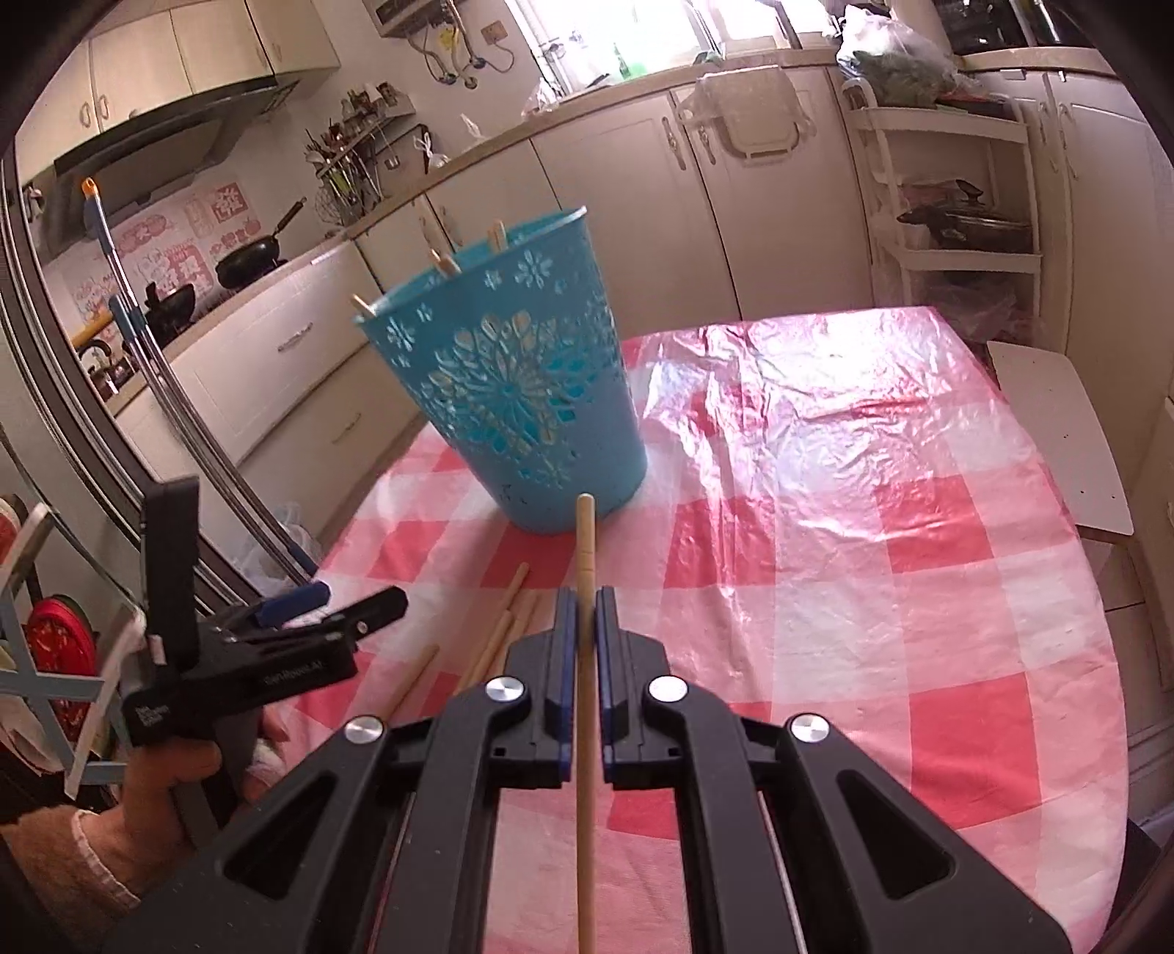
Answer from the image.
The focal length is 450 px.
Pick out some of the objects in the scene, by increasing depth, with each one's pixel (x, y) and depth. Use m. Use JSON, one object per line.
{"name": "blue plastic basket", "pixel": [514, 359], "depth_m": 0.189}
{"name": "black frying pan", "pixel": [242, 267], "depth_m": 1.058}

